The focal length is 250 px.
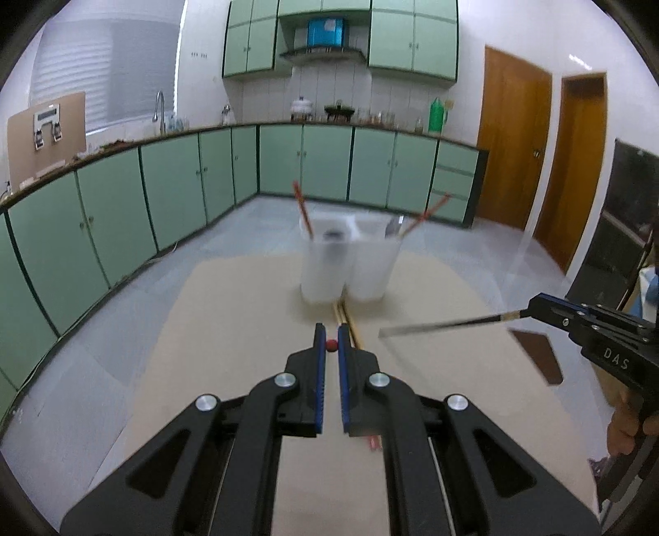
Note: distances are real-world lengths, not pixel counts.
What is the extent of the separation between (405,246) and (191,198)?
153.7cm

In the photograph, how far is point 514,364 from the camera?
295 millimetres

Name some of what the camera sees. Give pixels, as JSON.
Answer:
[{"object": "black chopstick", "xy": [444, 326]}]

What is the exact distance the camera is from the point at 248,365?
292 millimetres

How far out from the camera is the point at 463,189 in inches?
76.20

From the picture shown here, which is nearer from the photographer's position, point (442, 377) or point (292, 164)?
point (442, 377)

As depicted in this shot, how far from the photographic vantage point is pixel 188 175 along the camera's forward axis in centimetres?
143.6

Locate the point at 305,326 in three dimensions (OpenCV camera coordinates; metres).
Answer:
(-0.037, 0.082, 0.359)

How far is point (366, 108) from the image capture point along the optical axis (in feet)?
7.387

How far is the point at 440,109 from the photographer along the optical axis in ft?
5.505

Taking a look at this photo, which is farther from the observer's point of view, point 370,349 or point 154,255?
point 154,255

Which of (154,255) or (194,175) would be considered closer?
(154,255)

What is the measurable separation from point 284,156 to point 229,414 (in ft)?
8.112

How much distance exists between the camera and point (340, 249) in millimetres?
338

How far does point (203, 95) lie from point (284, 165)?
117.8 cm

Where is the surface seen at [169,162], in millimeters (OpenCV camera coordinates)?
(-1009, -665, 1235)

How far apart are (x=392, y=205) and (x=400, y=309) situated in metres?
1.979

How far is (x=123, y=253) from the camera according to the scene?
107.4 cm
